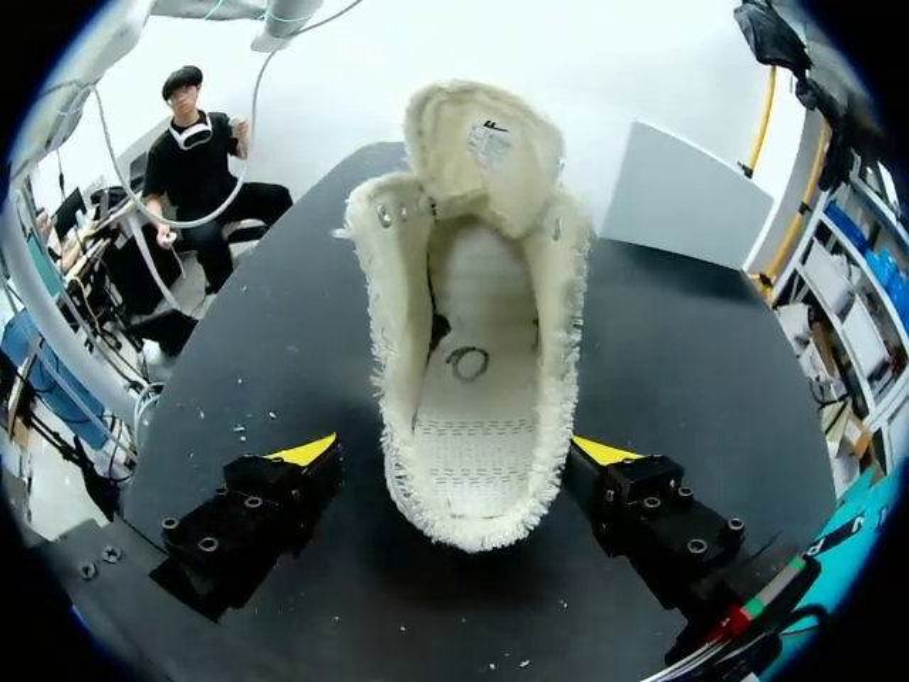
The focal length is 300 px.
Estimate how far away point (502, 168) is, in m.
0.139
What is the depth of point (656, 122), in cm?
97.6
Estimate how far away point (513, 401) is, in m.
0.149
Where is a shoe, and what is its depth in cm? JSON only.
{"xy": [467, 341], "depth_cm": 17.3}
